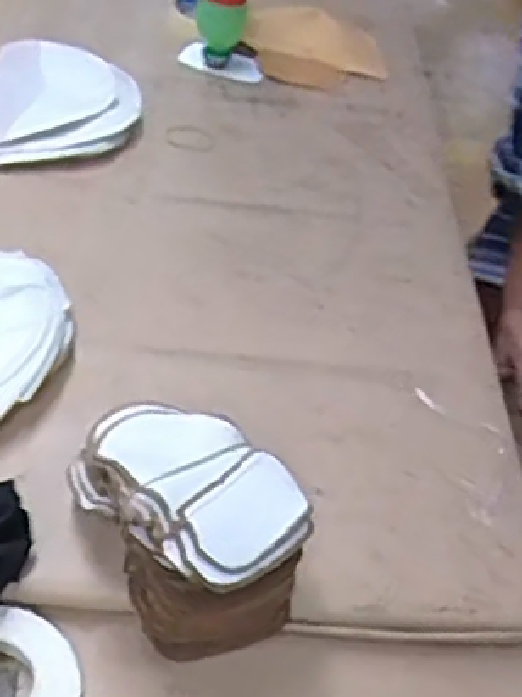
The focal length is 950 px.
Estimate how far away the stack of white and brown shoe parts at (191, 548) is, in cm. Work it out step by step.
Endpoints: (136, 403), (262, 640)
True size ≈ 18.5 cm
Size in the image = √((262 - 136)² + (640 - 403)²) = 268 px
Distance from the camera = focal length × true size / size in the image = 950 × 18.5 / 268 = 65.6 cm
